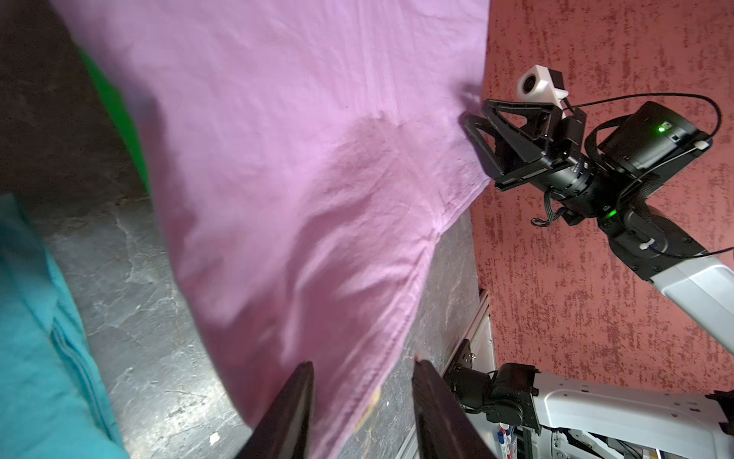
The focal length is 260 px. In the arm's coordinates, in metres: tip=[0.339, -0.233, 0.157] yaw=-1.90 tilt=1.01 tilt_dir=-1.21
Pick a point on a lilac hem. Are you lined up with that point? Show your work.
Lilac hem: at (388, 349)
Going straight down, the gripper lands at: (356, 369)
Offset right in the picture ~ 0.018 m
Offset up in the picture ~ 0.003 m
Picture right, in the arm's axes = (cos(yaw), sin(yaw)) = (cos(-1.90), sin(-1.90)) = (-0.323, -0.946)
Picture up, in the arm's axes = (-sin(yaw), cos(yaw)) = (0.946, -0.323)
Move = offset right * picture right + offset up * picture up = 0.018 * (-0.323, -0.946) + 0.003 * (0.946, -0.323) = (-0.003, -0.018) m
Target = tip + move = (0.339, -0.233) + (-0.003, -0.018) = (0.336, -0.251) m
Length of the move = sqrt((-0.003)**2 + (-0.018)**2) = 0.018 m
Lined up (within 0.02 m)? 0.018 < 0.02, so yes
